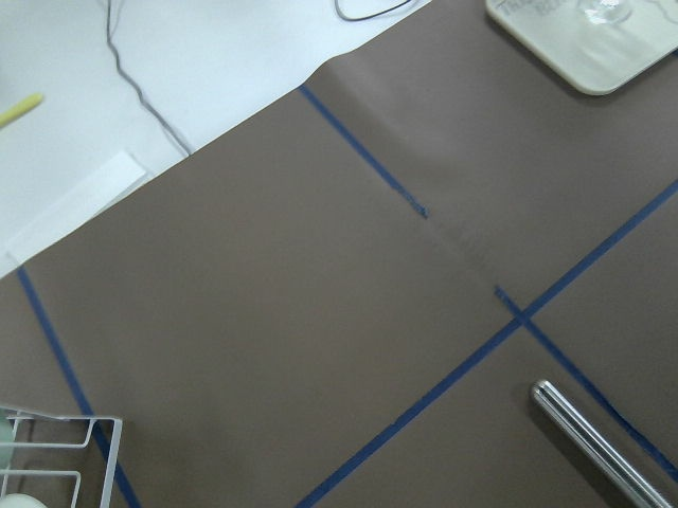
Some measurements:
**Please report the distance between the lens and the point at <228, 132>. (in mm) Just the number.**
620

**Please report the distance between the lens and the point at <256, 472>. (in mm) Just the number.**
460

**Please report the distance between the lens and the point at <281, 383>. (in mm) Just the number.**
491

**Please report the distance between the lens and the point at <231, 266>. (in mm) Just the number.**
547

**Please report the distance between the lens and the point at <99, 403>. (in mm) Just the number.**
495

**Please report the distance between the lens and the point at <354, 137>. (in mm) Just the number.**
606

